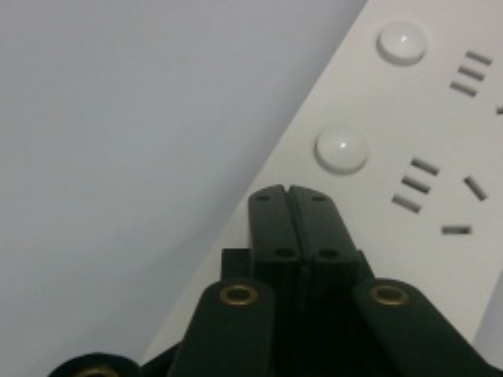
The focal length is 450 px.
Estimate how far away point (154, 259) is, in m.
0.149
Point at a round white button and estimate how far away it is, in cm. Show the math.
Position in the image: (342, 150)
Edges: (313, 150), (369, 150)
Size in pixels = 369 - 313 = 56 px
Actual size ≈ 1.5 cm
Depth = focal length × actual size / size in pixels = 450 × 1.5 / 56 = 12.1 cm
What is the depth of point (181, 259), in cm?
14.8
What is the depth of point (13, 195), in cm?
15.9
